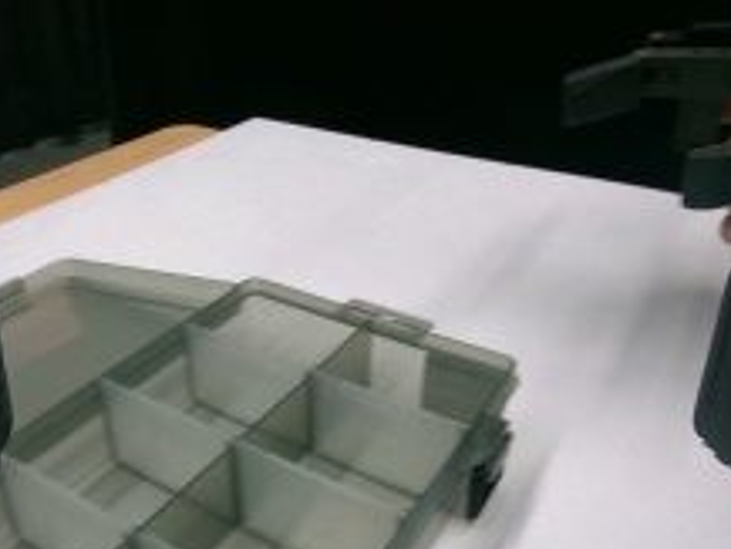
> How far into the scene is the spot at [624, 368], counting from the camera, in millimetres? Tell me briefly.
Close to 366 mm.
> Guess how far the spot at [550, 365] is from the lens. [millimetres] Tell me briefly.
Its depth is about 365 mm.
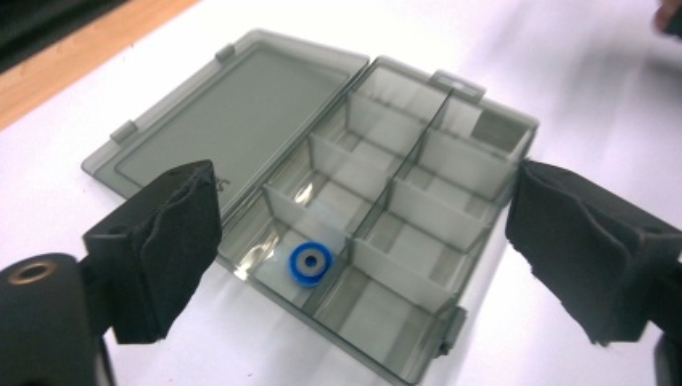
> How far into the scene is the spot at [402, 71], counting from the camera, in millimetres? Tell me briefly.
Close to 279 mm.
> Guess how far the spot at [41, 137] is from the lens. [millimetres] Tell me briefly.
Its depth is about 283 mm.
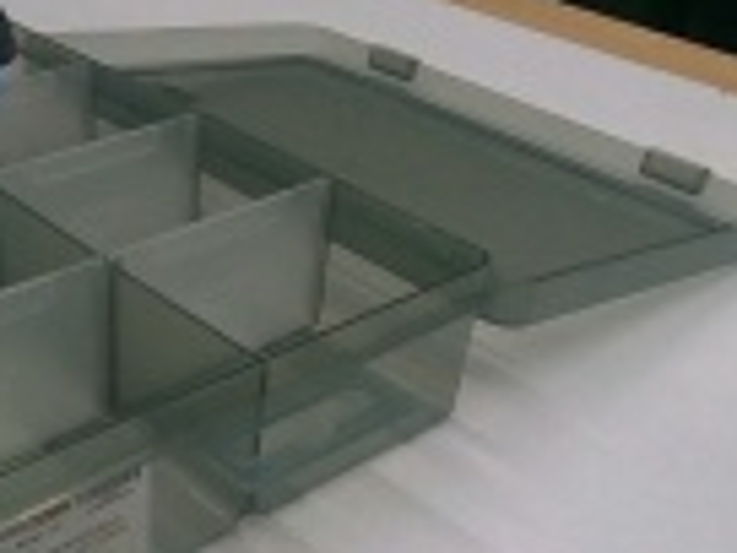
> How far into the scene is the spot at [452, 257], counting from the camera, in millimetres? Tell me briefly.
Close to 264 mm.
> Guess how far the spot at [701, 544] is from the lens. [millimetres] Tell me briefly.
Its depth is about 249 mm.
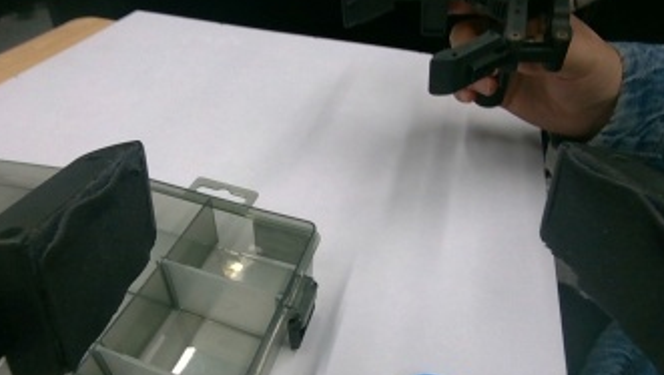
> How far into the scene is the spot at [470, 317], counting from the camera, in millimetres? Tell me briefly.
Close to 244 mm.
> Guess how far the spot at [534, 119] is from the lens. [millimetres] Tell me briefly.
Its depth is about 349 mm.
